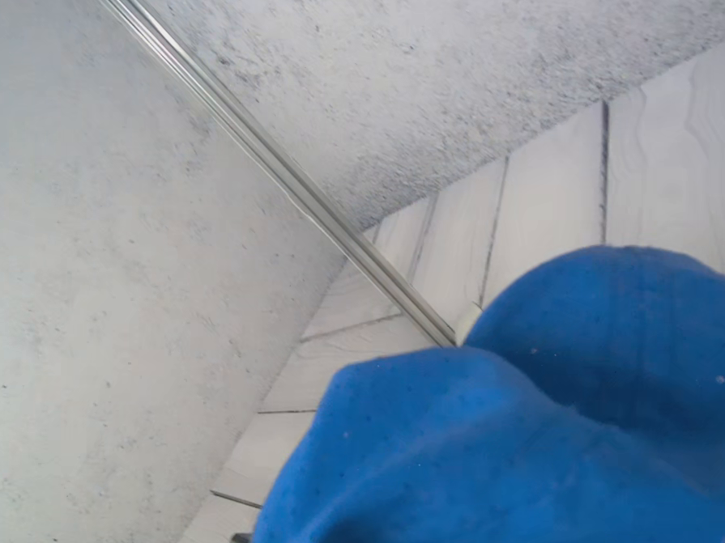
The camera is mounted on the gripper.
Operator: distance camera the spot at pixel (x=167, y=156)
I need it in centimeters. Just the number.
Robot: 75.1
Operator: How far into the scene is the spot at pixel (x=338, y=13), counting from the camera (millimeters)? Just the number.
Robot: 632
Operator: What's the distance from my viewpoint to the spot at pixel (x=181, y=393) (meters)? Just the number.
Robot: 0.700
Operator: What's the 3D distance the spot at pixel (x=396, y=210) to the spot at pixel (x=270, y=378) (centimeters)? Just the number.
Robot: 29.0
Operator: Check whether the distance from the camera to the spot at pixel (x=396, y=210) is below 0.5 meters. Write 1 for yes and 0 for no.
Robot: 0
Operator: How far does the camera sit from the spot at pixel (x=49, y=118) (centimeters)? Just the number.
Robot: 67.4
